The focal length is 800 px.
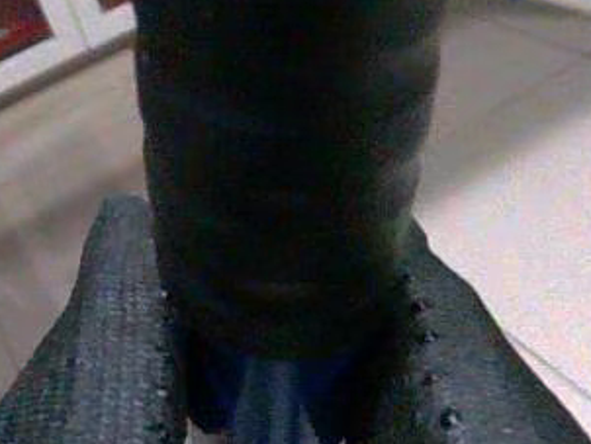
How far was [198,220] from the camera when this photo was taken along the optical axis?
2.51 inches

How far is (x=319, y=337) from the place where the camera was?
0.234ft

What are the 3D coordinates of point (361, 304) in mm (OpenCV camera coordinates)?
(6, 7, 71)

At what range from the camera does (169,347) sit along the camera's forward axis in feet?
0.218

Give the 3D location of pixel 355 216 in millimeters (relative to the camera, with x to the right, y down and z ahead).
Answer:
(5, -1, 64)

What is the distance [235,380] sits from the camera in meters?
0.075

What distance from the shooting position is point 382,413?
72 millimetres

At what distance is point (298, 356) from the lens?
7.2 centimetres

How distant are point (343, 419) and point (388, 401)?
13mm

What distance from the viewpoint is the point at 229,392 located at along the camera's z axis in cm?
7.7

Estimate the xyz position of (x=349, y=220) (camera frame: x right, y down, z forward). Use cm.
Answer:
(0.4, 0.0, 6.4)

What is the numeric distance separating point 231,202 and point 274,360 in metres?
0.018

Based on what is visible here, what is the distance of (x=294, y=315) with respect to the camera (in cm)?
6.9

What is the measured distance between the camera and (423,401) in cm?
6.5
